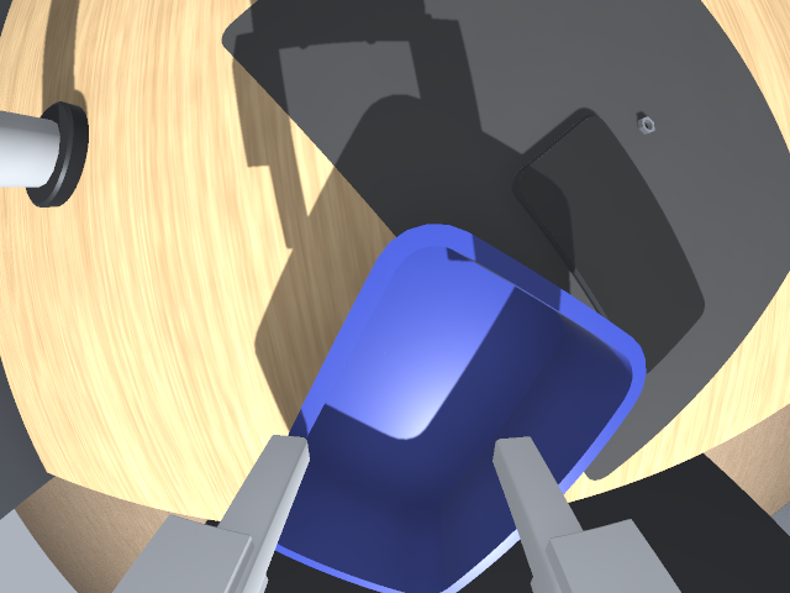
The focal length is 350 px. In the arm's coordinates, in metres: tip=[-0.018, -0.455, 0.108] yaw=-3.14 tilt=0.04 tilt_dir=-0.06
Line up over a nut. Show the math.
Nut: at (643, 126)
Where the gripper would land: (407, 373)
Offset right in the image ≈ 0.141 m
Offset up in the image ≈ 0.148 m
Image right, in the arm's axes = (cos(yaw), sin(yaw)) = (cos(-3.14), sin(-3.14)) = (-1.000, -0.002)
Image up, in the arm's axes = (-sin(yaw), cos(yaw)) = (0.002, -1.000)
Move = offset right * image right + offset up * image up = 0.141 * (-1.000, -0.002) + 0.148 * (0.002, -1.000) = (-0.141, -0.148) m
Goal = tip + move = (-0.018, -0.455) + (-0.141, -0.148) = (-0.159, -0.603) m
Length of the move = sqrt((-0.141)^2 + (-0.148)^2) = 0.204 m
Lined up already (within 0.02 m)? 0.204 >= 0.02, so no
